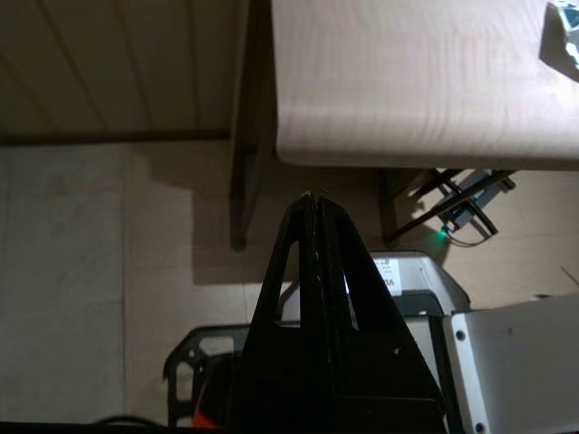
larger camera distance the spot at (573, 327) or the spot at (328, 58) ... the spot at (328, 58)
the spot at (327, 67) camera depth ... 422 mm
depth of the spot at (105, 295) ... 1035 mm
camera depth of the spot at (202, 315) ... 1064 mm
